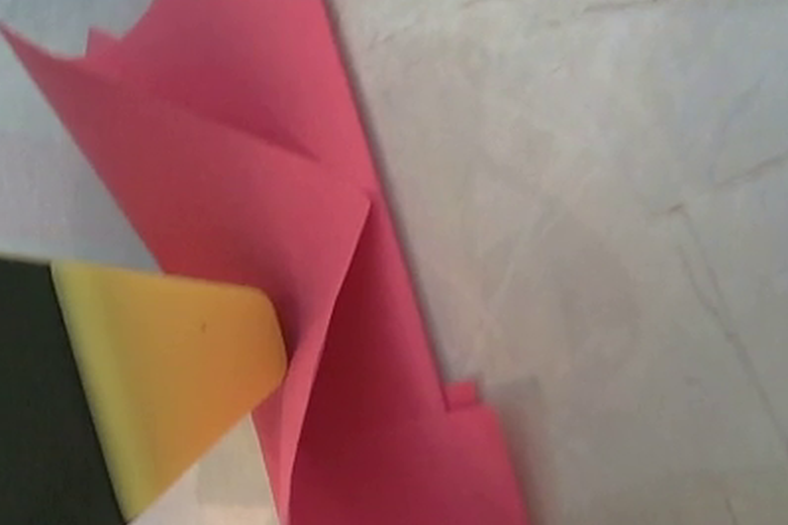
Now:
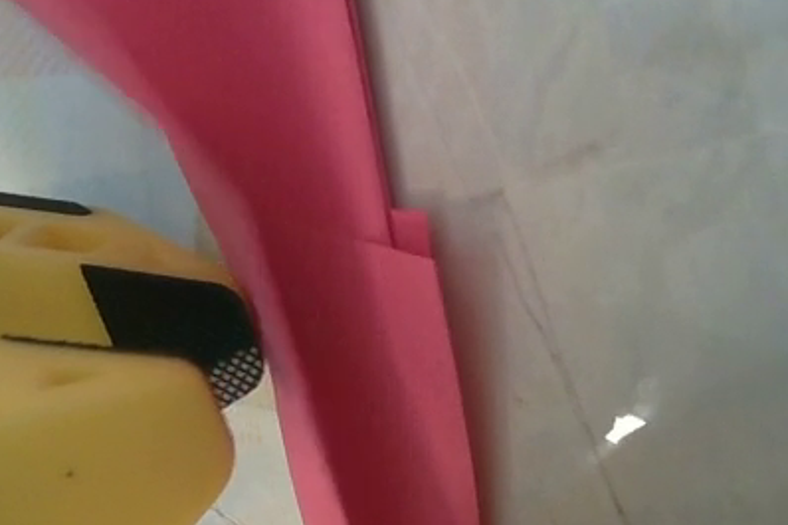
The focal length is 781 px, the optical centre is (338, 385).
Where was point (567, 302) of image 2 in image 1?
[746, 288]
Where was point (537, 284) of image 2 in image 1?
[715, 278]
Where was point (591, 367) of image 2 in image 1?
[768, 340]
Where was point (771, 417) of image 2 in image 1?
out of view
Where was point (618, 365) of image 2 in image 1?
out of view
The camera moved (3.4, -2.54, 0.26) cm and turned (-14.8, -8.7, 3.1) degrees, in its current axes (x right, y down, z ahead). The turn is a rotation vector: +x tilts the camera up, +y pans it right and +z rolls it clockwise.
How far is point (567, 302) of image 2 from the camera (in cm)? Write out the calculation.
Same point in image 1: (746, 288)
Lens distortion: small
With the camera's turn undone = (746, 288) rotated by (14.8, 8.7, -3.1) degrees = (940, 18)
Shift in x = 940 - 567 = 373 px
Pixels from centre = 940 - 338 = 602 px
Depth = (focal length × move right - pixels from centre × move ahead) / shift = (781 × 3.4 - 602 × 0.26) / 373 = (2655.4 - 156.52) / 373 = 2498.88 / 373 = 6.7 cm
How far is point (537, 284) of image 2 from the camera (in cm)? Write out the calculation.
Same point in image 1: (715, 278)
Lens distortion: small
With the camera's turn undone = (715, 278) rotated by (14.8, 8.7, -3.1) degrees = (901, 9)
Shift in x = 901 - 537 = 364 px
Pixels from centre = 901 - 338 = 563 px
Depth = (focal length × move right - pixels from centre × move ahead) / shift = (781 × 3.4 - 563 × 0.26) / 364 = (2655.4 - 146.38) / 364 = 2509.02 / 364 = 6.9 cm
